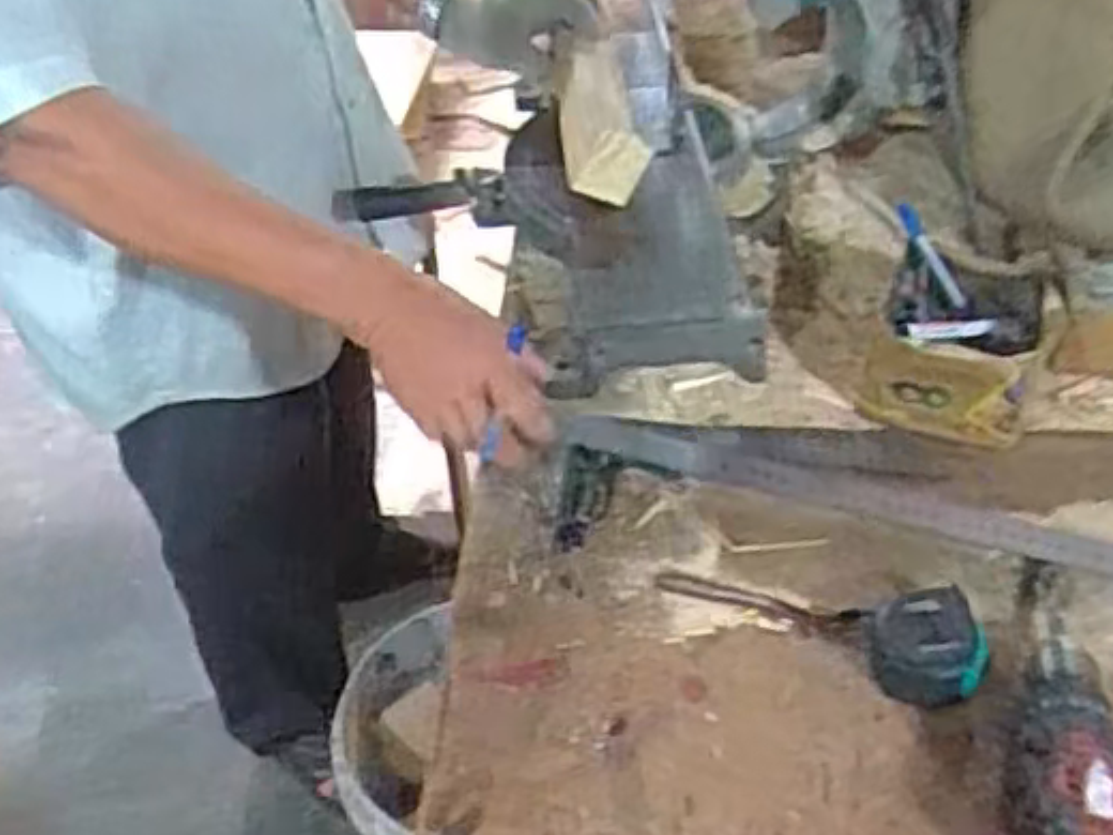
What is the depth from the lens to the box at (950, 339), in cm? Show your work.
Edges: (912, 205), (868, 419)
Real span across the line of sight ≈ 14.9 cm
Apparent span = √((912 - 868)² + (419 - 205)²) = 218 px
Focal length ≈ 1230 px
Distance from the camera = focal length · real span / apparent span = 1230 · 14.9 / 218 = 84.1 cm
